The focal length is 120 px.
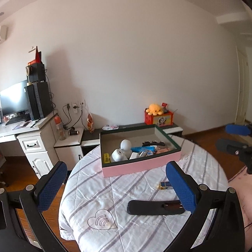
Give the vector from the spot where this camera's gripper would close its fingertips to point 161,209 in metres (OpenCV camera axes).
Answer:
(0.102, 0.160, 0.096)

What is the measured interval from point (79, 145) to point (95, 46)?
1.122 metres

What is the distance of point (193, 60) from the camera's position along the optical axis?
4.634 ft

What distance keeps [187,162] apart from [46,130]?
1.123 meters

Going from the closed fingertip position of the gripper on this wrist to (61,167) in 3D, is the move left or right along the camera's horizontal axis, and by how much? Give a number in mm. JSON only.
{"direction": "left", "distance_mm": 44}

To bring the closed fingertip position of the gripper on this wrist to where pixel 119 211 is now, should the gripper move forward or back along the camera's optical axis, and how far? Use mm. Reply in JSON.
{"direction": "forward", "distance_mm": 109}

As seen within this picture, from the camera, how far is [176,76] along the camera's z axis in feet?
4.747

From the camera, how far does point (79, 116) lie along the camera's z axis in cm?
135.4

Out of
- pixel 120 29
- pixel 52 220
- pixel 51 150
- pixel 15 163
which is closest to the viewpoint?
pixel 52 220

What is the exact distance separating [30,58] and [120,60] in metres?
1.024

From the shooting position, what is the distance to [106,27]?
1054 millimetres

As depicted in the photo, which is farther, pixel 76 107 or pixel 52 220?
pixel 76 107

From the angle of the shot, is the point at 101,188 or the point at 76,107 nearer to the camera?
the point at 101,188

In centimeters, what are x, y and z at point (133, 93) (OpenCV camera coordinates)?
(9.4, -39.5, 141.3)

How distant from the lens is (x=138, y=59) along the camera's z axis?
4.203ft

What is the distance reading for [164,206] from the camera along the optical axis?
231mm

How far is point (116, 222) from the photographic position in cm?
20.8

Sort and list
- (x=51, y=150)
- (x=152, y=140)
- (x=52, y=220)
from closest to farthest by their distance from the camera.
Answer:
(x=152, y=140)
(x=52, y=220)
(x=51, y=150)

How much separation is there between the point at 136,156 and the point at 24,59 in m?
1.712

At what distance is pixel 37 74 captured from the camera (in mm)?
858

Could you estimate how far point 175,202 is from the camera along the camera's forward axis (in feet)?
0.779

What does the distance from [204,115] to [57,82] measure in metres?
2.311

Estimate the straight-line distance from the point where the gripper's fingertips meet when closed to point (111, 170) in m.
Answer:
0.242

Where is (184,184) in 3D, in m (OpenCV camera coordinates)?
(0.044, 0.043, 0.073)

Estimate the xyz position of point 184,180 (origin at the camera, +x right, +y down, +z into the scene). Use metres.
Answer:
(0.045, 0.040, 0.076)

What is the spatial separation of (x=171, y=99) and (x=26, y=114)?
6.260 ft

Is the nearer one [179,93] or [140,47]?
[140,47]
